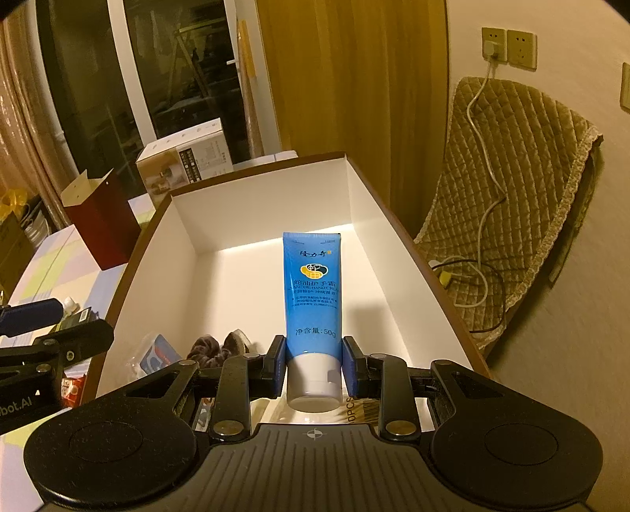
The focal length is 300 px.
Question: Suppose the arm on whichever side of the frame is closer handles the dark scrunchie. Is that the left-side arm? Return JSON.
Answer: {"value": "yes"}

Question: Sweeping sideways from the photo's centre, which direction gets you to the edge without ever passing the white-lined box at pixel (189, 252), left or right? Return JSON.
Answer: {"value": "right"}

